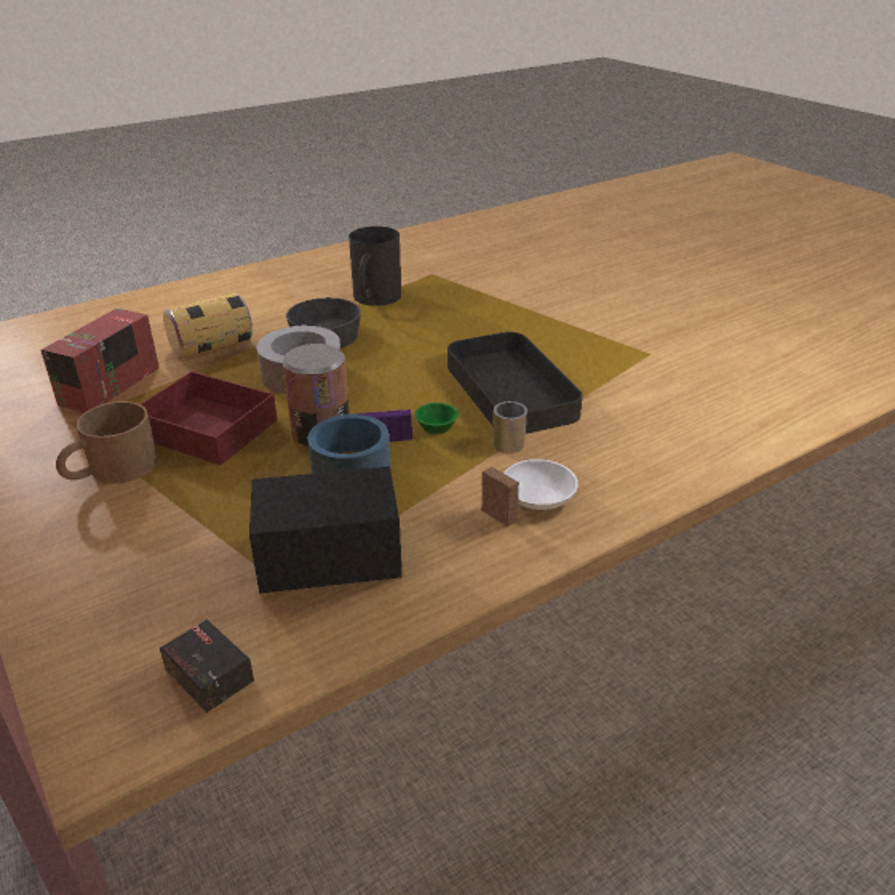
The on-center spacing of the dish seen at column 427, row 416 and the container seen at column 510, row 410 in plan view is 99 millimetres.
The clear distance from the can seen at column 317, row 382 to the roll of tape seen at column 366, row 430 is 6 millimetres.
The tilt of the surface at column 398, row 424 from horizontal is 89°.
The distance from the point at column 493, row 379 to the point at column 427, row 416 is 136 millimetres.
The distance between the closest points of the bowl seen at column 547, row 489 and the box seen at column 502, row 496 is 8 millimetres.
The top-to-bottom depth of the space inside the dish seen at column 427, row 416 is 16 millimetres.
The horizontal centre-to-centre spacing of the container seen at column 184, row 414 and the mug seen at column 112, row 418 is 113 millimetres.
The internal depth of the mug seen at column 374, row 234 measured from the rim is 97 millimetres.
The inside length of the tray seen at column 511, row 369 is 208 millimetres.
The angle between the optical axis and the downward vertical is 56°.
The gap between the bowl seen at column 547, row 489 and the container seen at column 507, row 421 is 47 millimetres.
